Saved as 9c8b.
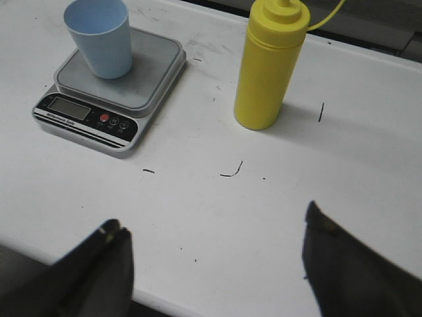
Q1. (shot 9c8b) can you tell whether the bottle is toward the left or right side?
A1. Right

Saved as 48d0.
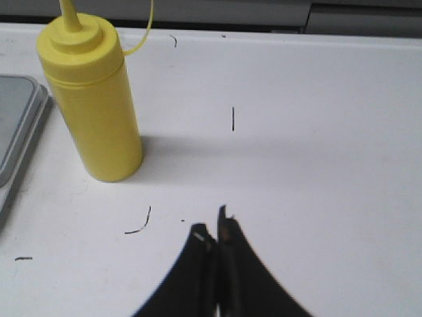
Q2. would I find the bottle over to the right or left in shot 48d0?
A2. Left

